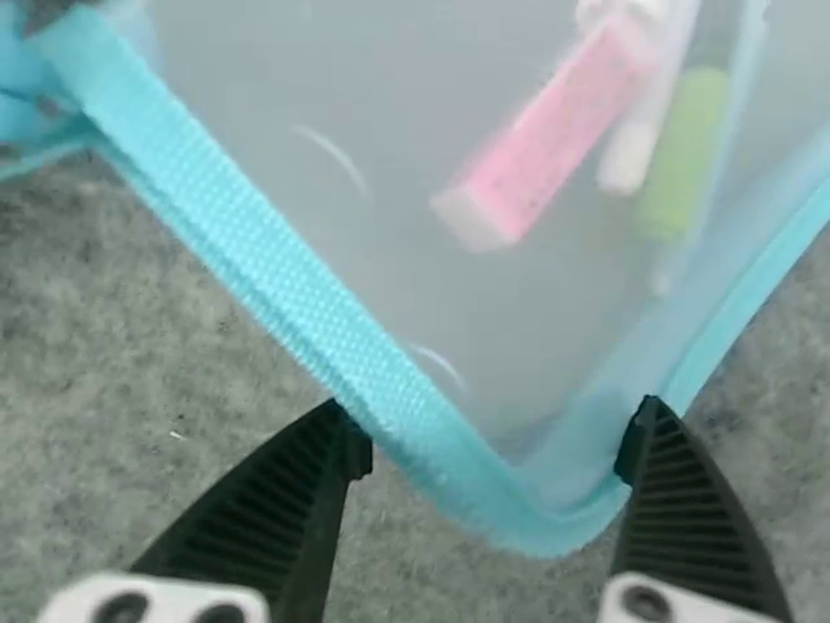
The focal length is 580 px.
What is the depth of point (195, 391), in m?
0.156
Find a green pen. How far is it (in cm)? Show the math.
Pixel: (681, 156)
Endpoints: (656, 238), (713, 68)
Apparent size = √((713 − 656)² + (238 − 68)²) = 179 px
True size ≈ 5.0 cm
Depth = focal length × true size / apparent size = 580 × 5.0 / 179 = 16.2 cm
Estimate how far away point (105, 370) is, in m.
0.152
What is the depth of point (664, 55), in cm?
16.4
